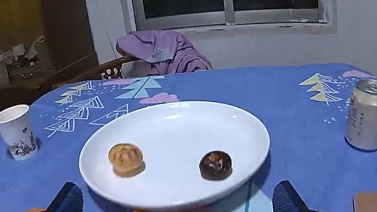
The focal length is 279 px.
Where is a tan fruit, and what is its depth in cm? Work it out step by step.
Position in the image: (126, 157)
Edge pixels: (120, 143), (132, 176)
Size in the image = sqrt((132 - 120)**2 + (176 - 143)**2) = 35 px
Real size ~ 4.6 cm
Distance = focal length * real size / size in the image = 279 * 4.6 / 35 = 36.7 cm
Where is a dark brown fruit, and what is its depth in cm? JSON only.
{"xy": [216, 165], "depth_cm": 32.4}
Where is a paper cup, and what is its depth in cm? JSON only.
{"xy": [16, 132], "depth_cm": 41.9}
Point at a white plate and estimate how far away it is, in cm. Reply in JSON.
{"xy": [236, 128], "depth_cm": 42.0}
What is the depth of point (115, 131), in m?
0.442
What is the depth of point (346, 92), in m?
0.494
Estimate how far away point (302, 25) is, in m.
1.350
